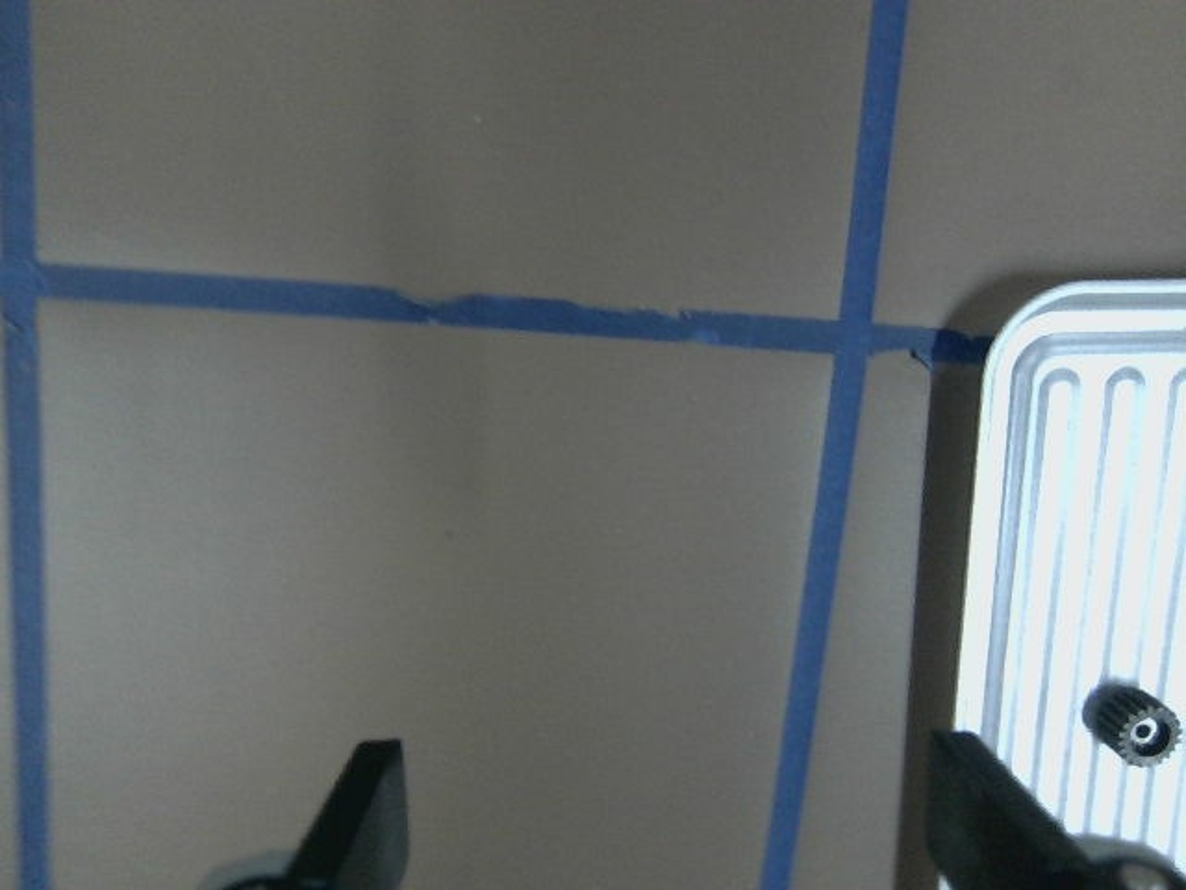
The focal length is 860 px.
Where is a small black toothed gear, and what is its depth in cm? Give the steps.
Location: (1125, 718)
Opposite edges: (1112, 749), (1151, 695)
Size in the image = √((1151 - 1112)² + (749 - 695)²) = 67 px
Actual size ≈ 2.1 cm
Distance from the camera = focal length × actual size / size in the image = 860 × 2.1 / 67 = 27.0 cm
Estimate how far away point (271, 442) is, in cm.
25.7
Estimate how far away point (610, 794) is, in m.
0.28
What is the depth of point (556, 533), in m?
0.27
